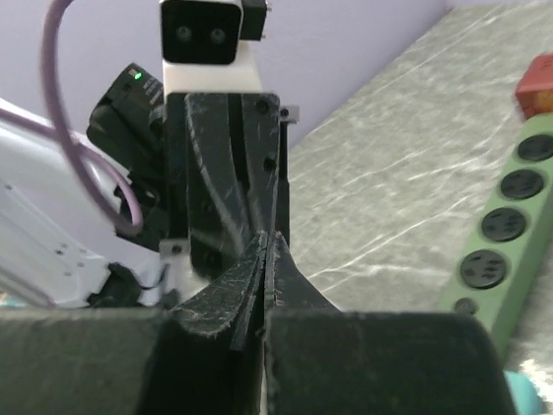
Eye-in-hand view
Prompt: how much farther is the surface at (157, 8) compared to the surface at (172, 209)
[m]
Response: 0.421 meters

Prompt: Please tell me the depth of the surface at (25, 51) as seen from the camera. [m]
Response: 0.611 meters

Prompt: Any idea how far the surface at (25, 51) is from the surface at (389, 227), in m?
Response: 0.620 meters

